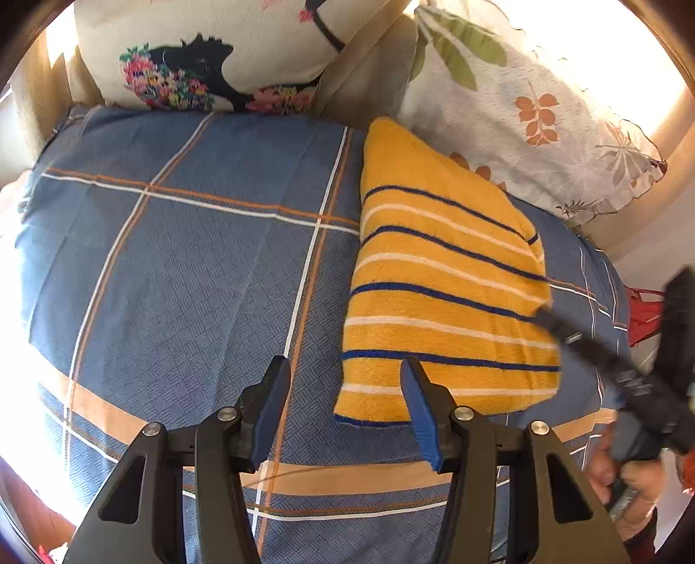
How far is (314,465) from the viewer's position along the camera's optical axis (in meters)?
0.16

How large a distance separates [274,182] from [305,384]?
0.18 metres

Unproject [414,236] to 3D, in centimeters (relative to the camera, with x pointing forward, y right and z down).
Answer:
(17.7, 4.7, -3.8)

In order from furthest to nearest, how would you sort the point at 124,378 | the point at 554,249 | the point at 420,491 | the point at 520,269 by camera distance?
the point at 554,249, the point at 520,269, the point at 420,491, the point at 124,378

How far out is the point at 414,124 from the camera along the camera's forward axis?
301 millimetres

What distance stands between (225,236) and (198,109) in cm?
20.8

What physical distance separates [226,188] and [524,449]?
10.87 inches

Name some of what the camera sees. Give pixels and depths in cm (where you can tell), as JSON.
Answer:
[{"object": "floral pillow", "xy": [209, 52]}, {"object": "leaf-print pillow", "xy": [534, 100], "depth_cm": 18.9}, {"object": "blue checked bedspread", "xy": [183, 278], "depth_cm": 18.3}]

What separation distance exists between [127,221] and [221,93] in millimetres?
178

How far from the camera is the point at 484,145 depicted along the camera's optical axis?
28.4 cm

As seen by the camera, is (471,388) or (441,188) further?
(441,188)

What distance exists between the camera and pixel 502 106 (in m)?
0.22

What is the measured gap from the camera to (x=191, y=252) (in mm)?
192

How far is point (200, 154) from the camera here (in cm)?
22.8

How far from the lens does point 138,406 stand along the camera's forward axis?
0.455 ft

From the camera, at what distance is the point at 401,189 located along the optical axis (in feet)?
0.63

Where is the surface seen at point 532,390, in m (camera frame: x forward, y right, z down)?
(0.176, 0.159, 0.084)

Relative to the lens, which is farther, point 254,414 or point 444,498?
point 444,498
